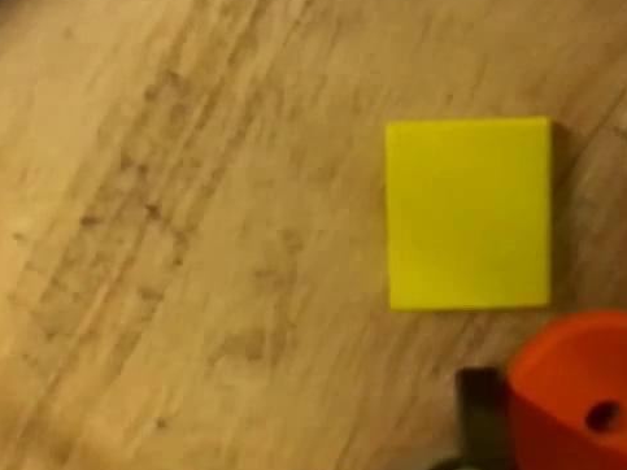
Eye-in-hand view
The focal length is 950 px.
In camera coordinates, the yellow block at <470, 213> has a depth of 15.9 centimeters.
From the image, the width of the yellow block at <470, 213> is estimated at 2.8 centimeters.
